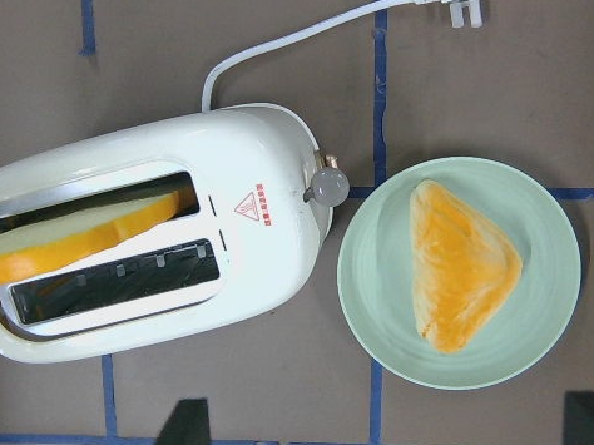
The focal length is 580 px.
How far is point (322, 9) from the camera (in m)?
0.472
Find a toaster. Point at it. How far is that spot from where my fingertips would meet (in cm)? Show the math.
Where the fingertips would meet: pixel (382, 406), depth ≈ 16.0 cm
Toaster: pixel (234, 253), depth ≈ 34.5 cm
Forward = object depth − fingertip depth = 34.5 − 16.0 = 18.5 cm
Right of the fingertips ≈ -7.4 cm
Down from the fingertips ≈ -2.4 cm
Distance = √(forward² + right² + down²) = √(18.5² + (-7.4)² + (-2.4)²) = 20.1 cm
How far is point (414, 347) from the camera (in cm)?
50.5
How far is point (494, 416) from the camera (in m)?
0.522
